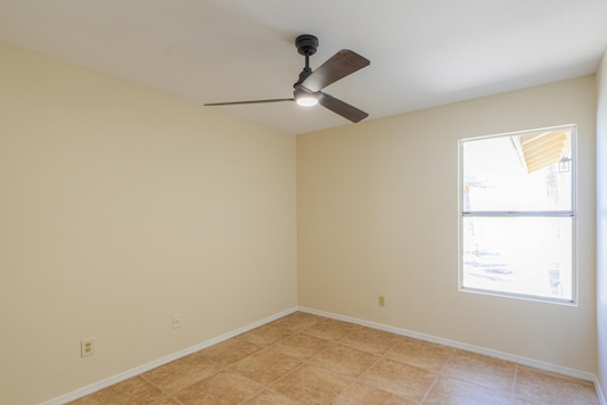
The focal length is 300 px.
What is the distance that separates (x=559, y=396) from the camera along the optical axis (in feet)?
7.26

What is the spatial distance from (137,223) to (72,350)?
109cm

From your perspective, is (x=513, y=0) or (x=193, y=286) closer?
(x=513, y=0)

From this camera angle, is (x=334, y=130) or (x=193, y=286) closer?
(x=193, y=286)

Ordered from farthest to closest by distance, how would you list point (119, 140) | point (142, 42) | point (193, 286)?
point (193, 286)
point (119, 140)
point (142, 42)

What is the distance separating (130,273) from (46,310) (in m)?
0.60

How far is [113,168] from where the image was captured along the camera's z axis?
8.57 feet

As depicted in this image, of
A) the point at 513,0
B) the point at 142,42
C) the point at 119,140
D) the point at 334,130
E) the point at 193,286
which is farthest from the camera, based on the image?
the point at 334,130

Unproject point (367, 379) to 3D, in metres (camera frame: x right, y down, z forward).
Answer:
(0.56, 1.54, 2.52)

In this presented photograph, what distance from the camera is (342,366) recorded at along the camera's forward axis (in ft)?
8.99

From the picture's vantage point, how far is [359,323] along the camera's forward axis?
3812mm

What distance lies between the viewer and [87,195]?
2.46 m

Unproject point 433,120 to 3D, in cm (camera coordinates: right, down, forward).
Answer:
(143, -90, 332)

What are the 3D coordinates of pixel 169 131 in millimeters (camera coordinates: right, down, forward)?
(-1302, -685, 3009)

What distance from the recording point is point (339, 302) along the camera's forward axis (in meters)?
4.00

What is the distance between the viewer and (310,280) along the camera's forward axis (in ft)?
14.2

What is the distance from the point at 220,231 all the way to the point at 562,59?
3434 mm

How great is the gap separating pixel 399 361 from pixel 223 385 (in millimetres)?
1634

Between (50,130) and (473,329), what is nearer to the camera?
(50,130)

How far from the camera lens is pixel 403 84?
9.11 ft

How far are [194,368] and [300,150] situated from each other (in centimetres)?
305

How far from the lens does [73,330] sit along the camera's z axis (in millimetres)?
2330

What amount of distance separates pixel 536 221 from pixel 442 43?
6.28 ft
